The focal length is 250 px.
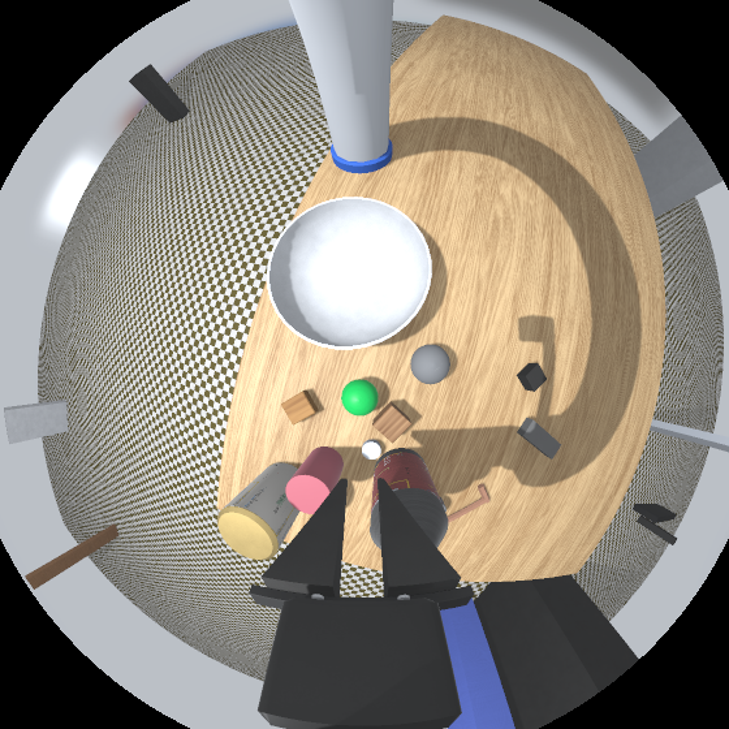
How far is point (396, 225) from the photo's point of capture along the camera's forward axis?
0.250 metres

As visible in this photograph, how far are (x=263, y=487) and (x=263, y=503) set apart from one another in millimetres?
26

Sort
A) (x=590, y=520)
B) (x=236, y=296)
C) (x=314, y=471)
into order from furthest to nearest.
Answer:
(x=236, y=296) > (x=590, y=520) > (x=314, y=471)

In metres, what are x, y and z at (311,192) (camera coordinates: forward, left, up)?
(0.288, 0.074, 0.241)

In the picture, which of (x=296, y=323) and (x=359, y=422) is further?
(x=359, y=422)

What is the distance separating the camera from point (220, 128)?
1.038 meters

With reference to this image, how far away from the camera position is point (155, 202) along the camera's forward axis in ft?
3.522

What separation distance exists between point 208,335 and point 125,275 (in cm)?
101.9

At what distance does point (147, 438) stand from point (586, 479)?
1898 mm

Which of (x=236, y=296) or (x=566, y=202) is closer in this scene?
(x=566, y=202)

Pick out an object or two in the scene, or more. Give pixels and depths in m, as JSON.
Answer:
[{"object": "ball", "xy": [359, 397], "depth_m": 0.248}, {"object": "can", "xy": [259, 514], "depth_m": 0.179}, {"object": "cap", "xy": [371, 449], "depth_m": 0.277}, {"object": "block", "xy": [392, 422], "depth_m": 0.256}, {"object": "bottle", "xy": [410, 492], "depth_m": 0.178}, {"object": "cylinder", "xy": [315, 479], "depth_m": 0.209}]

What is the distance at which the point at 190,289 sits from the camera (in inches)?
41.22

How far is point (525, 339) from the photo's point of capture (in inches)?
10.77

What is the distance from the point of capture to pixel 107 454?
113.5 centimetres

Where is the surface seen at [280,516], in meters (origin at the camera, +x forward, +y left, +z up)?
(0.199, 0.080, -0.144)

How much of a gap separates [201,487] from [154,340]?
2.835 ft

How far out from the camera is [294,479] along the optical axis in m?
0.210

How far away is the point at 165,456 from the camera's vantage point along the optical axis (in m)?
1.077
